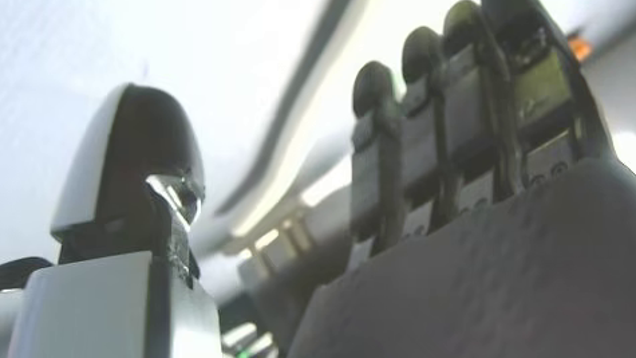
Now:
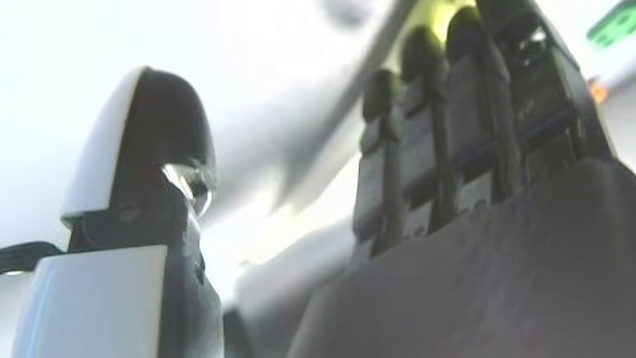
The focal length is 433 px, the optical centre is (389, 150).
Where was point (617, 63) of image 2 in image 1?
[597, 13]
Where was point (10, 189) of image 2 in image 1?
out of view
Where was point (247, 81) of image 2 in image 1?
[183, 3]
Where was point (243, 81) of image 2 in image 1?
[178, 3]
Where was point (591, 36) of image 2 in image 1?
out of view
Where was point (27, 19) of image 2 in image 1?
out of view
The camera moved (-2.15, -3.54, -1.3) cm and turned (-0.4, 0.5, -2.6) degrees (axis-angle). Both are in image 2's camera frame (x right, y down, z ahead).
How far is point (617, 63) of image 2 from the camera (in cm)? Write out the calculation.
Same point in image 1: (597, 13)
Lens distortion: small
With the camera's turn undone = (597, 13) rotated by (0.4, -0.5, 2.6) degrees = (599, 20)
Disparity in y = 20 − 63 = -43 px
Pixels from centre = 20 − 150 = -130 px
Depth = (focal length × move down − pixels from centre × move ahead) ÷ disparity = (433 × (-3.54) − (-130) × (-1.3)) ÷ (-43) = (-1532.82 − 169) ÷ (-43) = -1701.82 ÷ (-43) = 39.6 cm
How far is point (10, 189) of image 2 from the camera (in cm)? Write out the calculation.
Same point in image 1: out of view, so can't triangulate
Estimated depth ≈ 18.9 cm
